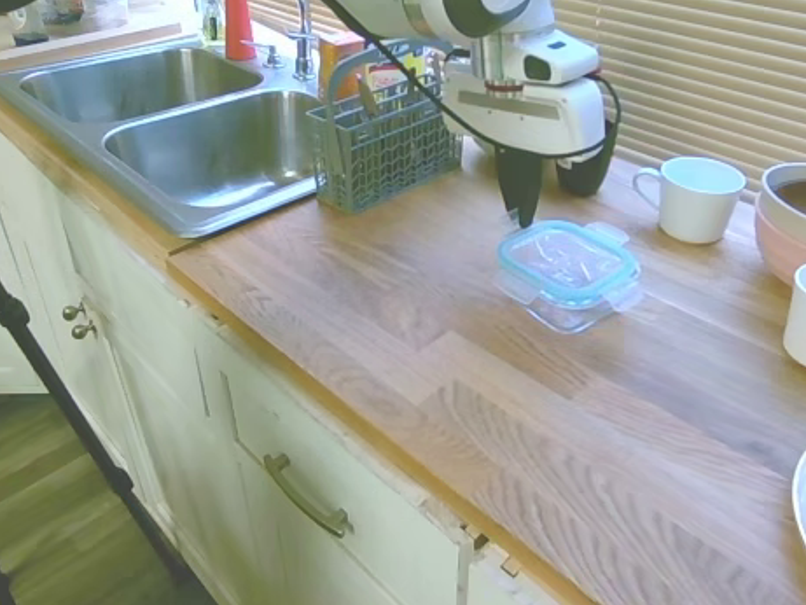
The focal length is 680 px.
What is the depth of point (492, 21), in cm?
57.9
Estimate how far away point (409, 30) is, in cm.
61.3
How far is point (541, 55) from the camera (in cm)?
63.2
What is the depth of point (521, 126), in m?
0.70
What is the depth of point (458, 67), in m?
0.75
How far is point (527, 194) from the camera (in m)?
0.74
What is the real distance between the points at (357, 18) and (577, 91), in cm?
21.7
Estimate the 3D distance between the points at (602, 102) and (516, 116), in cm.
9.0
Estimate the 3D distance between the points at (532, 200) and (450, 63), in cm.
18.0
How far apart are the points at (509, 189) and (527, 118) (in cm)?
9.9
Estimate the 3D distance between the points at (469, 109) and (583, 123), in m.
0.15
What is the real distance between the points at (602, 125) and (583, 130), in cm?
3.0
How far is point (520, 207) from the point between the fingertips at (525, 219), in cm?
2.4
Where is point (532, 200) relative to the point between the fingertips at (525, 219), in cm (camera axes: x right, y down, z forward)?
0.5, -2.2, -2.1
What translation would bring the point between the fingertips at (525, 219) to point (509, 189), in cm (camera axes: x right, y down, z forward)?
-2.0, -3.3, -1.5
